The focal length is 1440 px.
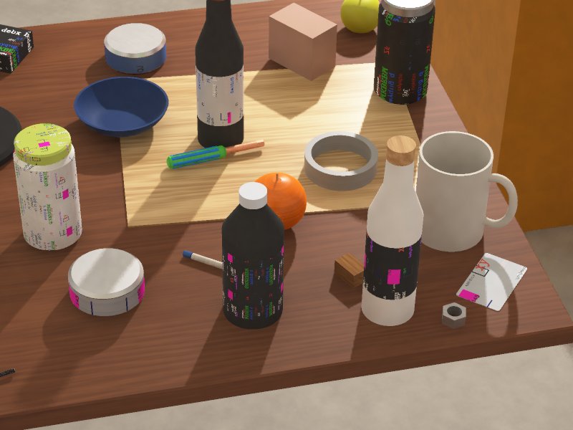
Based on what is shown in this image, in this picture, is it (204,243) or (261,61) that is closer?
(204,243)

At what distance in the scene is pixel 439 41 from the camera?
10.482ft

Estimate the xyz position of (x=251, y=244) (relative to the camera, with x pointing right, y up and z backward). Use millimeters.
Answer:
(-37, -32, -1531)

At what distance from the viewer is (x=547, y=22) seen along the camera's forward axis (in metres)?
2.724

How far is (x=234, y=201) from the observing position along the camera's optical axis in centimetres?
177.7

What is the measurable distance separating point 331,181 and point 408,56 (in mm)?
217

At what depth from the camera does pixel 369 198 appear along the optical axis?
1786 millimetres

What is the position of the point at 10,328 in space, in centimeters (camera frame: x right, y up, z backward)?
(-30.6, -12.6, -160.2)

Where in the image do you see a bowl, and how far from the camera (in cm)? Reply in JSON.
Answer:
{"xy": [121, 106], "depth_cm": 192.1}

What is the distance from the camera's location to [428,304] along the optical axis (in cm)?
164.4

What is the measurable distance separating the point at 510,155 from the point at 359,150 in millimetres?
1125

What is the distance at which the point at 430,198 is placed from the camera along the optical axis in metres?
1.677

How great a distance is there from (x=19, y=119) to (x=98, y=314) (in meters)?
0.403

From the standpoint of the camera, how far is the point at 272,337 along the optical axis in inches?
62.89

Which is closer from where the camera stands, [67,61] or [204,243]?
[204,243]

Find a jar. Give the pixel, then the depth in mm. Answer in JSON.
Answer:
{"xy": [47, 186], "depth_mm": 1635}

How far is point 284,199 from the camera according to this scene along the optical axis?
1.692 m

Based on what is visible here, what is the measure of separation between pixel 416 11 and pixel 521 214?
125.0 centimetres

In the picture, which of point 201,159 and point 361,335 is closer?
point 361,335
